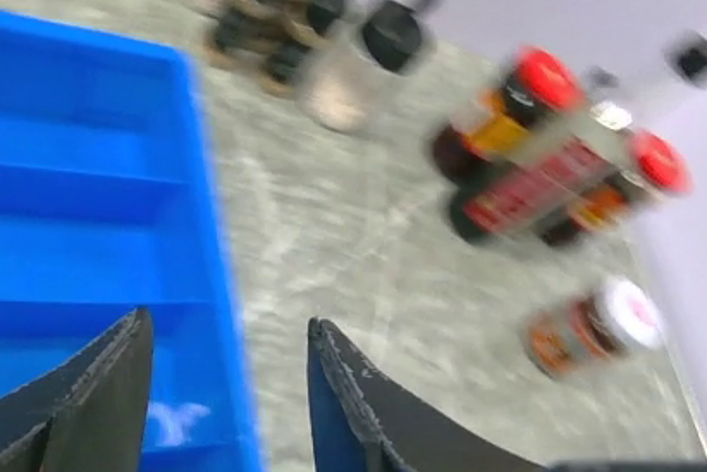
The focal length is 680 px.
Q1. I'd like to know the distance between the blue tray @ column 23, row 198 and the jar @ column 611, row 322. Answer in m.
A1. The distance is about 0.468 metres.

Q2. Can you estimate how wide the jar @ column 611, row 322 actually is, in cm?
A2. Looks like 5.8 centimetres.

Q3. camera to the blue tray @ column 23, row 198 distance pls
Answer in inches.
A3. Approximately 16.3 inches.

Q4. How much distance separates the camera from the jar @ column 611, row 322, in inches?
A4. Maybe 21.8 inches.

